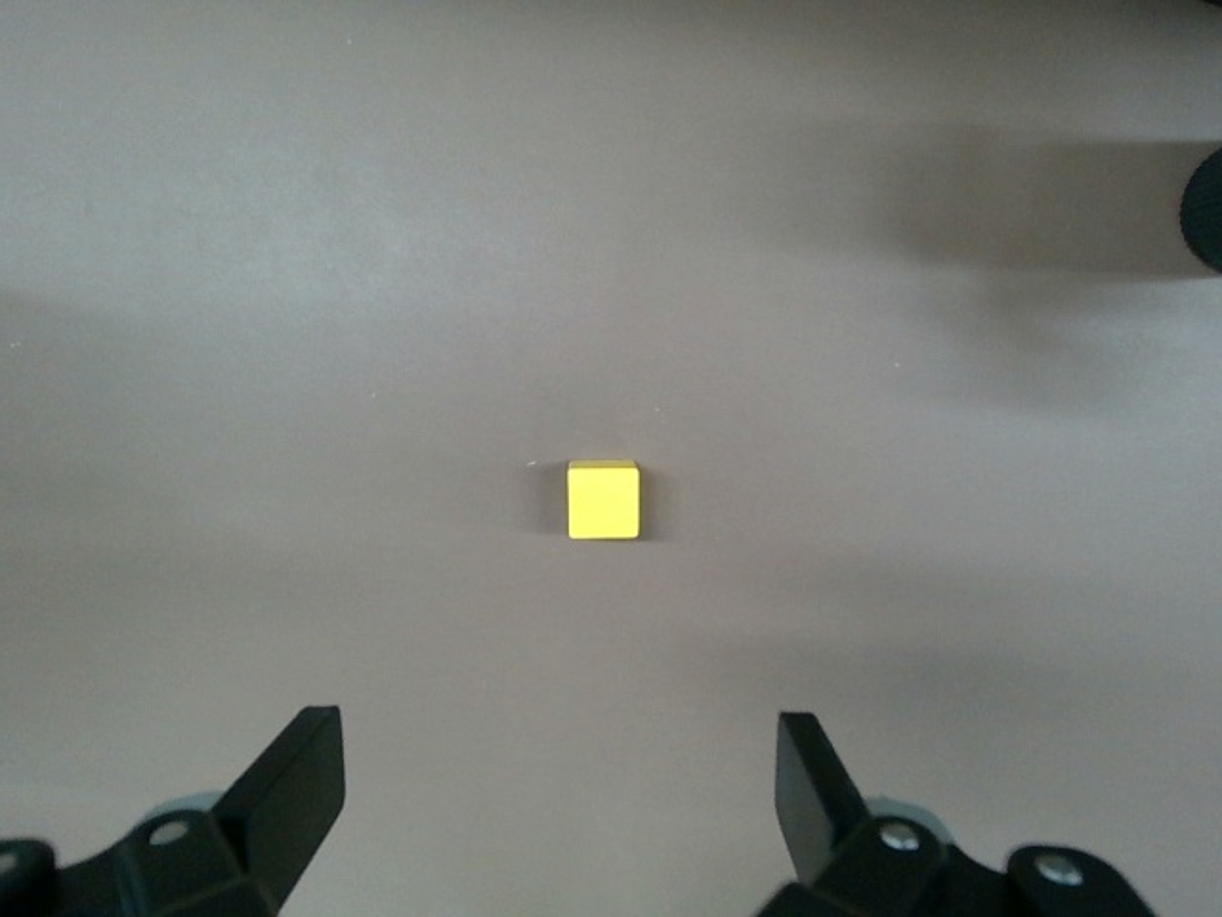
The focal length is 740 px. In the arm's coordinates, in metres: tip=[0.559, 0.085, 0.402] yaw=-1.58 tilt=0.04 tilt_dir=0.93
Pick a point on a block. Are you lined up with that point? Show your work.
Block: at (606, 499)
Going straight down, the gripper lands at: (611, 499)
Offset right in the image ≈ -0.003 m
Offset up in the image ≈ 0.000 m
Image right, in the arm's axes = (cos(yaw), sin(yaw)) = (cos(-1.58), sin(-1.58)) = (-0.009, -1.000)
Image up, in the arm's axes = (-sin(yaw), cos(yaw)) = (1.000, -0.009)
Move = offset right * image right + offset up * image up = -0.003 * (-0.009, -1.000) + 0.000 * (1.000, -0.009) = (0.000, 0.003) m
Goal = tip + move = (0.559, 0.085) + (0.000, 0.003) = (0.559, 0.088) m
Length of the move = sqrt(0.000^2 + 0.003^2) = 0.003 m
Lined up (within 0.02 m)? 0.003 < 0.02, so yes
